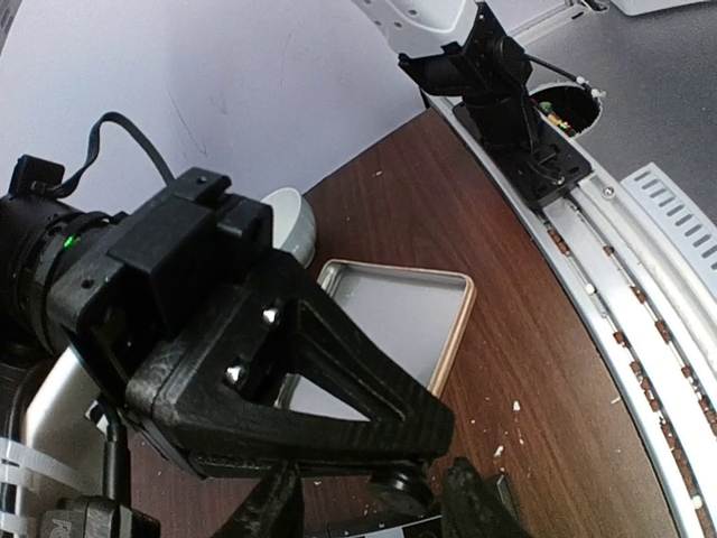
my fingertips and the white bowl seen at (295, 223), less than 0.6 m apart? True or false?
true
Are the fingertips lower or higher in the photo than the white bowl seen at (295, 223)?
lower
